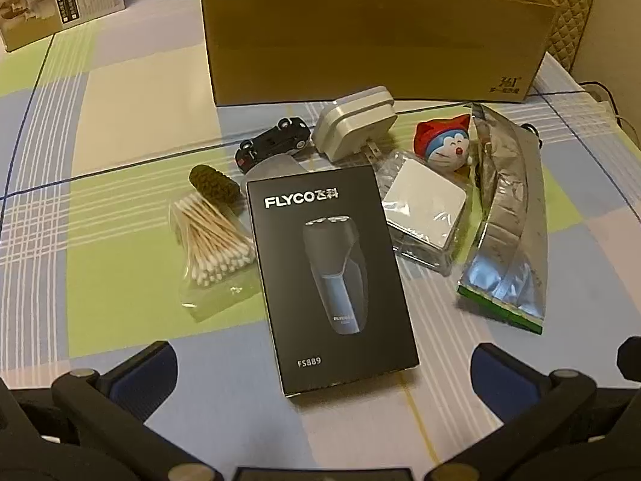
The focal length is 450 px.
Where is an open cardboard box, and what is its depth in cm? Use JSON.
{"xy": [372, 34], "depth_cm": 36.7}
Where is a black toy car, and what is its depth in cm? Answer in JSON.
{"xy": [273, 143], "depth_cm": 37.5}
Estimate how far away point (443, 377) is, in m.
0.284
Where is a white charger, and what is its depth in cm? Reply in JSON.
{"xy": [354, 122], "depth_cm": 34.2}
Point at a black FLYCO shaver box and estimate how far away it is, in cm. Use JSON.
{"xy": [333, 276], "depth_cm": 25.3}
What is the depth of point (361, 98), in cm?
34.5
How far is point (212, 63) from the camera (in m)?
0.375
